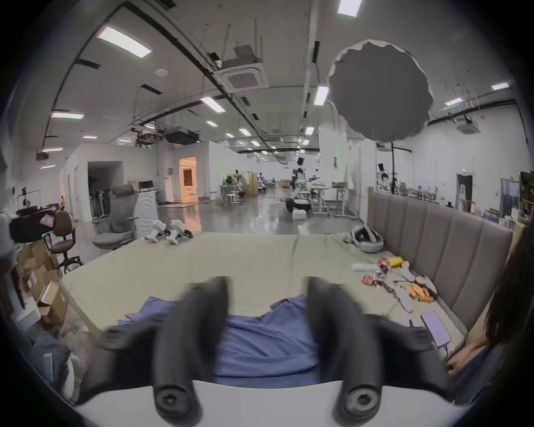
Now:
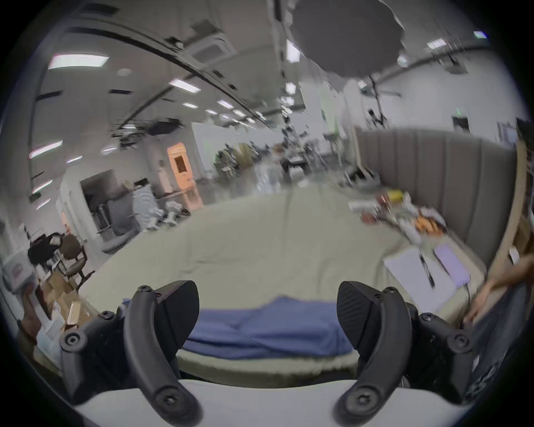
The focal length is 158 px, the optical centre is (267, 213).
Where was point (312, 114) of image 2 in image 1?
[324, 159]
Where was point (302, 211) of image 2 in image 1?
[306, 263]
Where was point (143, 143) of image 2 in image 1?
[158, 146]
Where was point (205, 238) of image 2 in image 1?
[206, 269]
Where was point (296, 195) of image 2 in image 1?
[301, 242]
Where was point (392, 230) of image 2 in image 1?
[388, 295]
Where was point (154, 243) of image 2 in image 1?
[150, 257]
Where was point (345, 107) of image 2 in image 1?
[358, 159]
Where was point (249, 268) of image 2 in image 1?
[251, 313]
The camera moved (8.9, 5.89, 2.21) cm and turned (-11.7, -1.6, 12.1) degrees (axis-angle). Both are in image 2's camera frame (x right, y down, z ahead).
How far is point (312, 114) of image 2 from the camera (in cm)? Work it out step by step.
Match in image 1: (324, 159)
Lens distortion: too large to triangulate
Depth ≈ 504.3 cm
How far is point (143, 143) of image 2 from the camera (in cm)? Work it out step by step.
Match in image 1: (158, 146)
Lens distortion: too large to triangulate
Depth ≈ 554.1 cm
